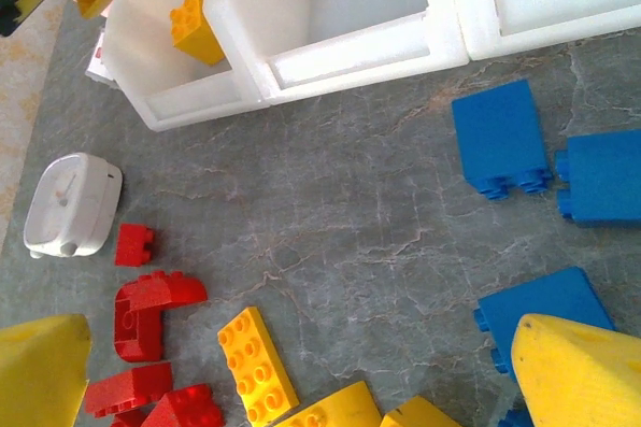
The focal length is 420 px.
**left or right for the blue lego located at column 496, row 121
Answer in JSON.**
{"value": "right"}

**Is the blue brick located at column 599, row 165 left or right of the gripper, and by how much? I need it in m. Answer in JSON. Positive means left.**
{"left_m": -0.109}

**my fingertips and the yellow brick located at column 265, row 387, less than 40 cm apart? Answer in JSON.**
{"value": true}

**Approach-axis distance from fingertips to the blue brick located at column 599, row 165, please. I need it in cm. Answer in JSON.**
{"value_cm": 7.0}

